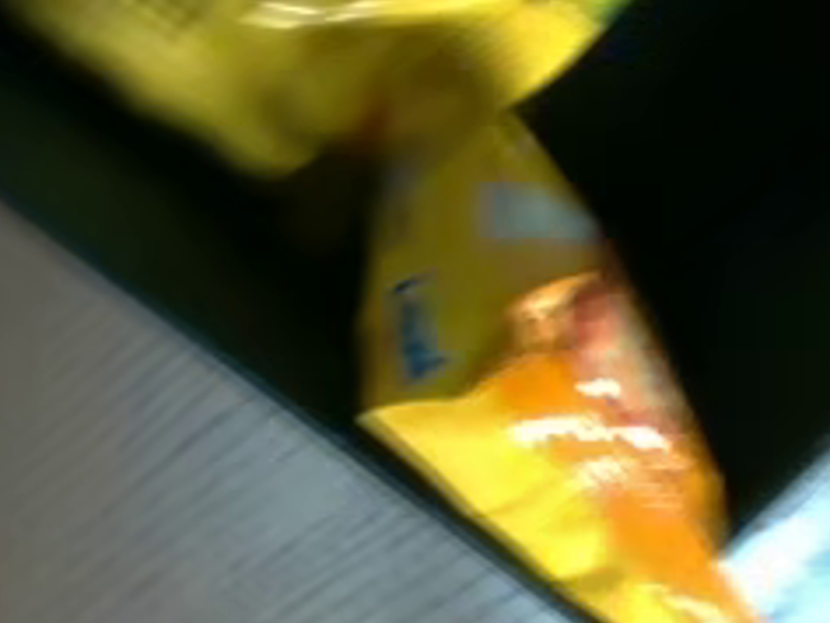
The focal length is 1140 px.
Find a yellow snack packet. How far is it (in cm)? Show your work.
Pixel: (520, 400)
Endpoints: (429, 475), (659, 363)
Size in the image = √((659 − 429)² + (475 − 363)²) = 256 px
True size ≈ 3.1 cm
Distance from the camera = focal length × true size / size in the image = 1140 × 3.1 / 256 = 13.8 cm
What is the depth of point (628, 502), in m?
0.139
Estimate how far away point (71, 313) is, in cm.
20.7
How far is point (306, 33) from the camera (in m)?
0.145
